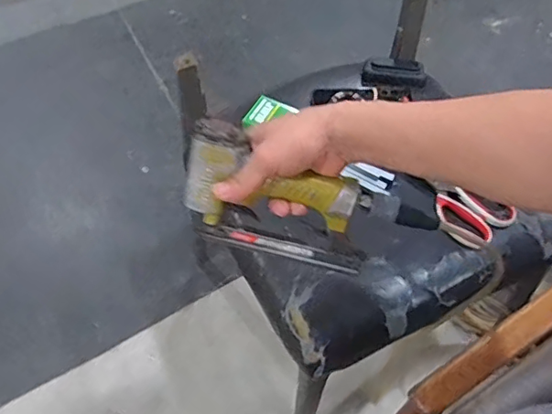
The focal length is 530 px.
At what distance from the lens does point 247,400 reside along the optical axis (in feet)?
3.471

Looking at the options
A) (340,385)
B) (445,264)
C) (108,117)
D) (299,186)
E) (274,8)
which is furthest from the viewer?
(274,8)

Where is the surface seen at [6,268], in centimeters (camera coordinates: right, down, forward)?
(-63.2, 14.4, 125.0)

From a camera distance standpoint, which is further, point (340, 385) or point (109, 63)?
point (109, 63)

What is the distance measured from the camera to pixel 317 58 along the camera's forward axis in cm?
167.6

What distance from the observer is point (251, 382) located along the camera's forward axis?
1.077m

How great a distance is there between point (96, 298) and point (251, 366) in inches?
15.33

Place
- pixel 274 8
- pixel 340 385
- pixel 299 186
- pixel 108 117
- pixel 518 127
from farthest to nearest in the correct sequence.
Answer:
pixel 274 8 → pixel 108 117 → pixel 340 385 → pixel 299 186 → pixel 518 127

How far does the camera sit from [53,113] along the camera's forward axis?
1.561 meters

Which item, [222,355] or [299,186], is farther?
[222,355]

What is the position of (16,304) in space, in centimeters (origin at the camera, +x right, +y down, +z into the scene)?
(-57.9, 21.8, 118.6)

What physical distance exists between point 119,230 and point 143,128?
34.5 centimetres

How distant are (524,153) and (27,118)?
1476 millimetres

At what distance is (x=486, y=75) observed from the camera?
176.0 centimetres

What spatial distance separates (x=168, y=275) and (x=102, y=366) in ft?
0.790

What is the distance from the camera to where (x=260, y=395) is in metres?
1.063

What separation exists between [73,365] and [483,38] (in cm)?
156.6

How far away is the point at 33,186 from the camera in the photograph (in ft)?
4.663

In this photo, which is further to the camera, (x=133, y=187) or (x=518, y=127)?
(x=133, y=187)

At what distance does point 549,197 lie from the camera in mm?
415

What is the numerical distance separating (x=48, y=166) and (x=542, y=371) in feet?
4.221

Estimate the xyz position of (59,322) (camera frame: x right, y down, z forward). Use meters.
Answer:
(-0.474, 0.253, 1.168)

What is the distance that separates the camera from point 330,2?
1817 mm
